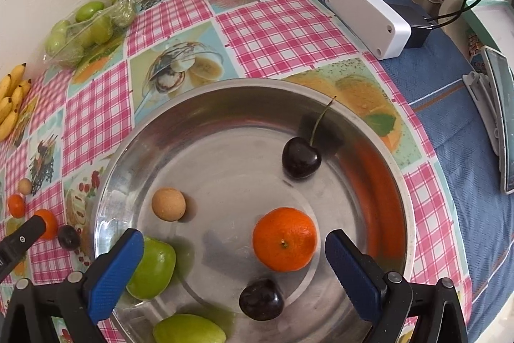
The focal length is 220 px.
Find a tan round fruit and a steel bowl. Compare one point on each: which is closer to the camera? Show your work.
Tan round fruit: pixel (168, 204), depth ≈ 15.2 cm
Steel bowl: pixel (386, 164), depth ≈ 11.4 cm
Compare the depths: 11.4 < 15.2
Answer: steel bowl
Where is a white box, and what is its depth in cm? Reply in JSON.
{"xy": [367, 10], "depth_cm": 14.5}
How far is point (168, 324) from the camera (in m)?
0.119
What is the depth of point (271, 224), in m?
0.121
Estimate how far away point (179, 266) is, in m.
0.157
